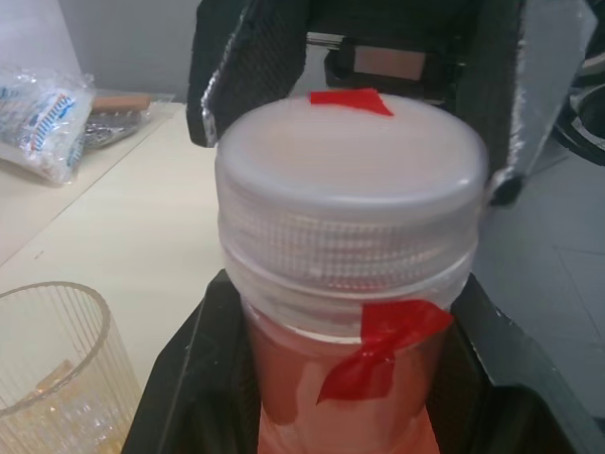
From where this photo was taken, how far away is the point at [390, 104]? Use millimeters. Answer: 63 millimeters
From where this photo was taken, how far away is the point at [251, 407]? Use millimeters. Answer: 64 millimeters
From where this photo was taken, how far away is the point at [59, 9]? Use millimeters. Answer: 764 millimeters
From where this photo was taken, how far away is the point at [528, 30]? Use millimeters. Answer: 62 millimeters
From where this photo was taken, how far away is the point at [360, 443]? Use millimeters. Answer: 68 millimeters
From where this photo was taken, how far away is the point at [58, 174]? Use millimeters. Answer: 418 millimeters
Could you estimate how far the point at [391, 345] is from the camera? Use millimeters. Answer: 55 millimeters
